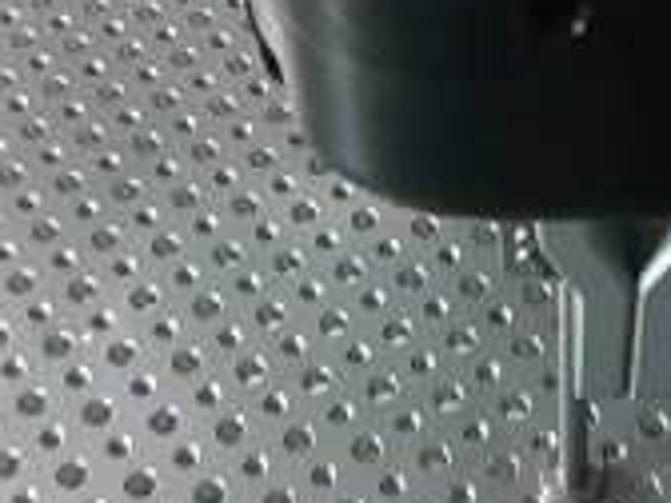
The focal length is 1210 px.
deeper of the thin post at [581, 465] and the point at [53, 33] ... the point at [53, 33]
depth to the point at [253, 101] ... 433 millimetres
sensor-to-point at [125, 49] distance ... 459 millimetres
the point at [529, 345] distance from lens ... 360 millimetres
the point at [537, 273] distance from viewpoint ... 374 millimetres
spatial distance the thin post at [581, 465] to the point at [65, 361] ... 159 millimetres
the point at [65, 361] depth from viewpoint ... 381 millimetres
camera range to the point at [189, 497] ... 348 millimetres
